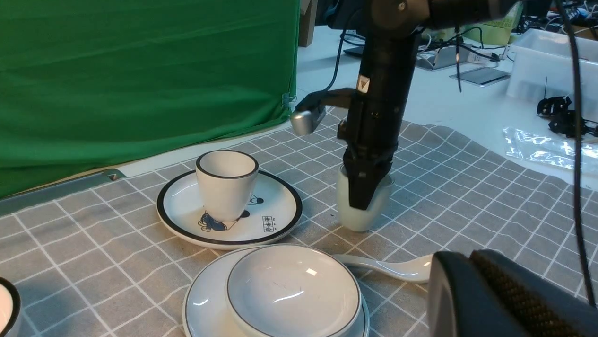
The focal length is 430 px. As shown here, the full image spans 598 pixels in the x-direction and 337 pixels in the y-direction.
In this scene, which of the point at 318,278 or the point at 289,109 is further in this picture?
the point at 289,109

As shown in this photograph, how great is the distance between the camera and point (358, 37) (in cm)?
179.6

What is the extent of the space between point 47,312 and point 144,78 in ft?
1.196

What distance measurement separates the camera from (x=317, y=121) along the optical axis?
0.461 meters

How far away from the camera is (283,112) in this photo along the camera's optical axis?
90.2 centimetres

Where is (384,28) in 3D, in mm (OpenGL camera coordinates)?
(81, 134, -410)

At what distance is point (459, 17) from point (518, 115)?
0.892 meters

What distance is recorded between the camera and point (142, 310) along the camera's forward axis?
16.50 inches

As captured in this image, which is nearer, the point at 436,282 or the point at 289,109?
the point at 436,282

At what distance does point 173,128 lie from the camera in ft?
2.353

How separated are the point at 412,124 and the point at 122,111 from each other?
590 millimetres

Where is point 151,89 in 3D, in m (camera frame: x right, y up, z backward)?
(-0.227, 0.121, -0.663)

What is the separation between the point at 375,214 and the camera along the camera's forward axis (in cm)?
54.6

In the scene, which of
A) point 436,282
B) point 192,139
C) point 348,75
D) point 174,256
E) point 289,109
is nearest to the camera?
point 436,282

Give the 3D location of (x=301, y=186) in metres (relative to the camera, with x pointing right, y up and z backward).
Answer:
(0.004, -0.028, -0.675)

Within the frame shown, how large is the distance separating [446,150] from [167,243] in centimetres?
59.9

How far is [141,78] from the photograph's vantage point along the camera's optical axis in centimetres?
64.4

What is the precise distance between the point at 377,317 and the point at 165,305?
220 mm

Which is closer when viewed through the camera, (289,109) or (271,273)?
(271,273)

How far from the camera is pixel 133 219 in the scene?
0.542 m

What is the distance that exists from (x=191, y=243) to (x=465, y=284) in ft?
1.495

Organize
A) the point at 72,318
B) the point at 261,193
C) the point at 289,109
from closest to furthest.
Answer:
the point at 72,318 → the point at 261,193 → the point at 289,109

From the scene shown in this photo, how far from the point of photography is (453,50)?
5.402 ft
